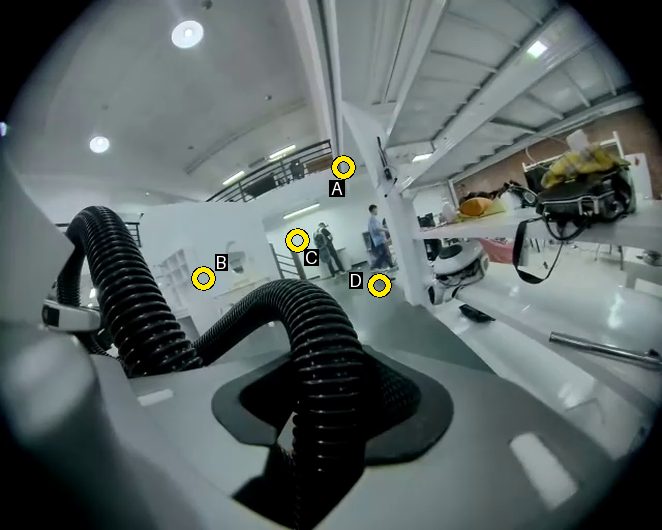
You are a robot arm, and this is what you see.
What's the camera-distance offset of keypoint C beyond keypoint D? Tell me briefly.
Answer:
Depth difference is 2.52 m.
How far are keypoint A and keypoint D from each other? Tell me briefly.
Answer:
About 2.54 m, straight-line.
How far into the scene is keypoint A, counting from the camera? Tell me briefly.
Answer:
3.02 m.
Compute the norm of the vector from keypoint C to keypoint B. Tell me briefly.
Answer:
~3.09 m
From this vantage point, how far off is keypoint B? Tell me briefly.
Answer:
It's 2.60 m away.
